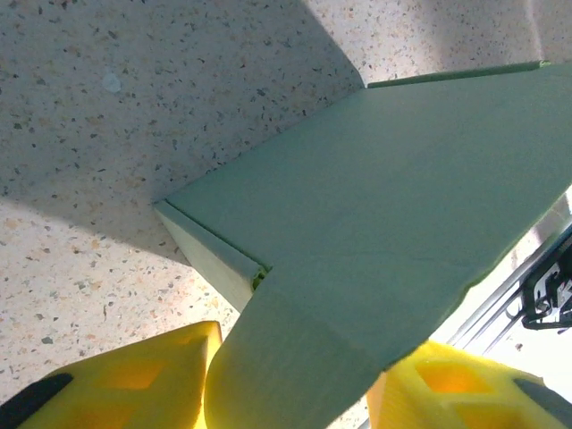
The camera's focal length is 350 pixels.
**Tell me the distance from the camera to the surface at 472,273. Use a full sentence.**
The distance between the lens and the surface at 472,273 is 6.3 centimeters.

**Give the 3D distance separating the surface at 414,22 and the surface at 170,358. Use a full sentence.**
The real-world distance between the surface at 414,22 and the surface at 170,358 is approximately 25.7 centimeters.

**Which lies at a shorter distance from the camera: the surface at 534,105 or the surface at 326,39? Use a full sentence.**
The surface at 534,105 and the surface at 326,39 differ in depth, and the closer of them is the surface at 534,105.

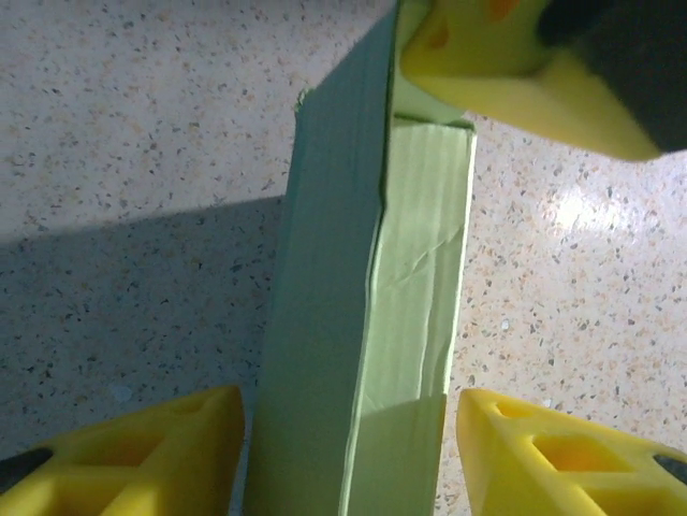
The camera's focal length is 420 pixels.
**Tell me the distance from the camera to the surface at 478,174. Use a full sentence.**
The distance between the lens and the surface at 478,174 is 20.1 centimeters.

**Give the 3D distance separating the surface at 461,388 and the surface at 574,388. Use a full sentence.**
The real-world distance between the surface at 461,388 and the surface at 574,388 is approximately 5.6 centimeters.

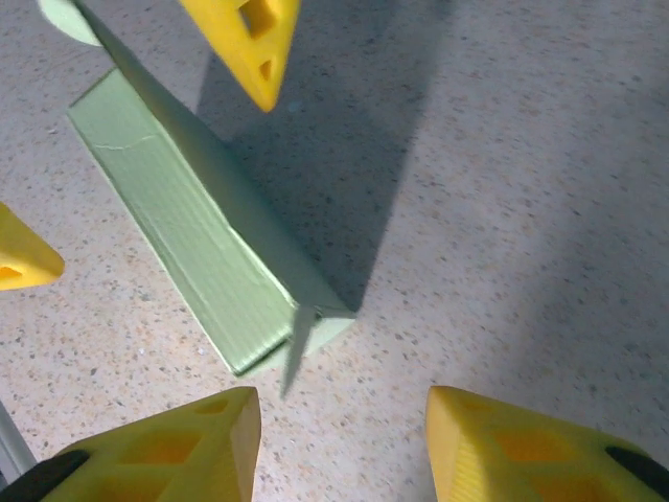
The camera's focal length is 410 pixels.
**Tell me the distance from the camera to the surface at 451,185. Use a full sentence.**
The distance between the lens and the surface at 451,185 is 25.8 centimeters.

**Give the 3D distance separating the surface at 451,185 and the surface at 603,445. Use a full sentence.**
The real-world distance between the surface at 451,185 and the surface at 603,445 is approximately 21.1 centimeters.

